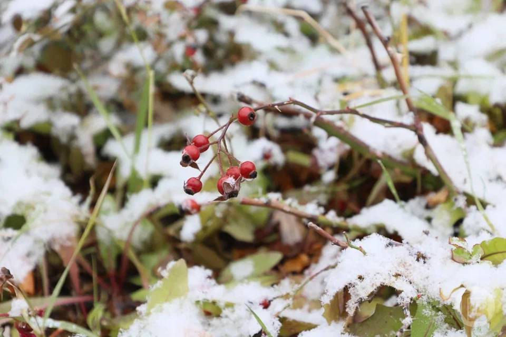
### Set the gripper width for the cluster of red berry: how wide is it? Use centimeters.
2.9 cm

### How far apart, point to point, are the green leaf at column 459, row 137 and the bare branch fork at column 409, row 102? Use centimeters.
2.7 cm

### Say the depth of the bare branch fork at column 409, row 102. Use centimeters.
32.7 cm

